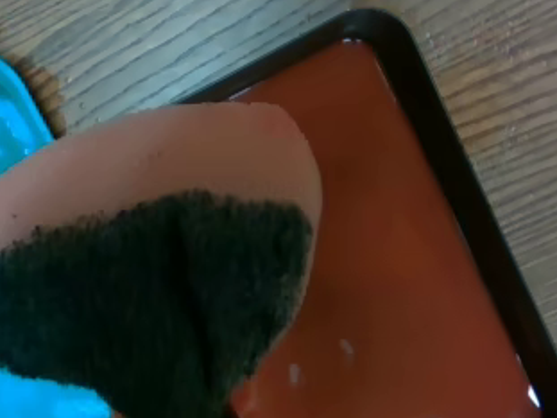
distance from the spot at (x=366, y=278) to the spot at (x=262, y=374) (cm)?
~8.1 cm
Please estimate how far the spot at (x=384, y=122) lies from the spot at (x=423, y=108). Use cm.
~2.1 cm
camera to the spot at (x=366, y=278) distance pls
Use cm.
~33.8 cm
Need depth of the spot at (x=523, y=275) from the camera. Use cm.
~34.8 cm
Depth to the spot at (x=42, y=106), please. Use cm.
~31.8 cm
